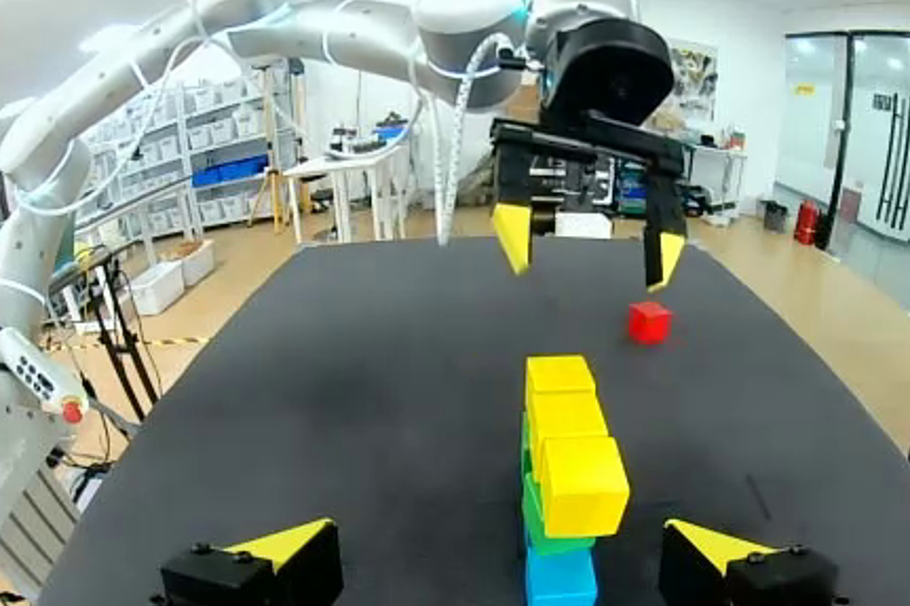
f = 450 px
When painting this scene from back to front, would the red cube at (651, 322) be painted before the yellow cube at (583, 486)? yes
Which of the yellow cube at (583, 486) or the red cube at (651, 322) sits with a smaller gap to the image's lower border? the yellow cube
